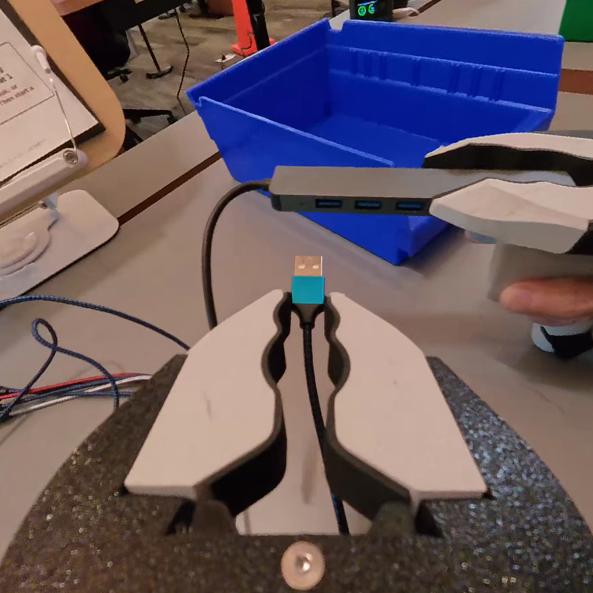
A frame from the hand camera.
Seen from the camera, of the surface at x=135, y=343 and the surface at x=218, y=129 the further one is the surface at x=218, y=129.
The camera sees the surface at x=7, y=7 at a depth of 0.324 m.
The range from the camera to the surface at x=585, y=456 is 0.186 m.
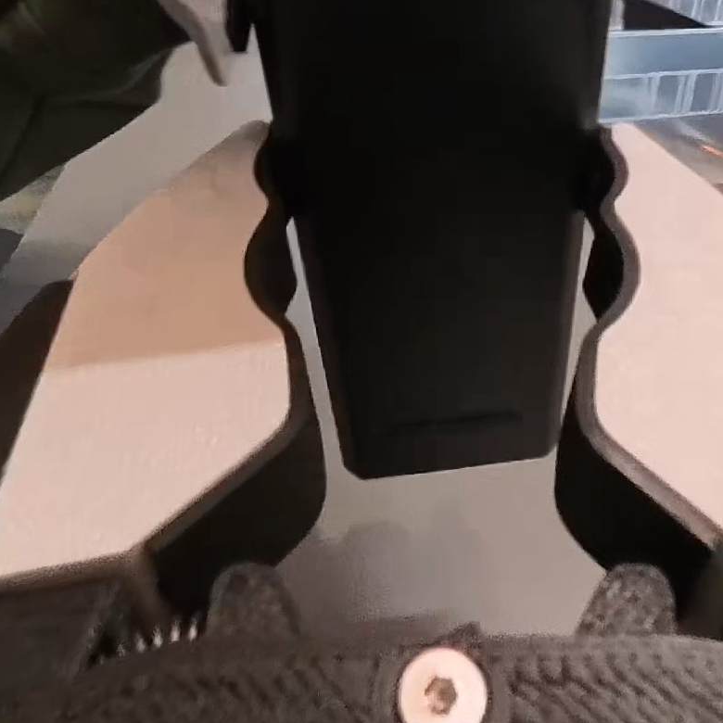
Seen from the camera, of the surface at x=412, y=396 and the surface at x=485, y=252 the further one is the surface at x=412, y=396.
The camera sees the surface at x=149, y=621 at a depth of 0.074 m.
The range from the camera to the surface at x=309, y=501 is 0.085 m.
